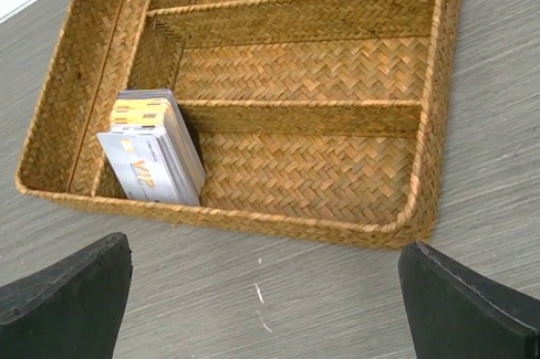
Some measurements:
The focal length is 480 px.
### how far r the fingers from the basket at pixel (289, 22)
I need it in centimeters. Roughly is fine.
29cm

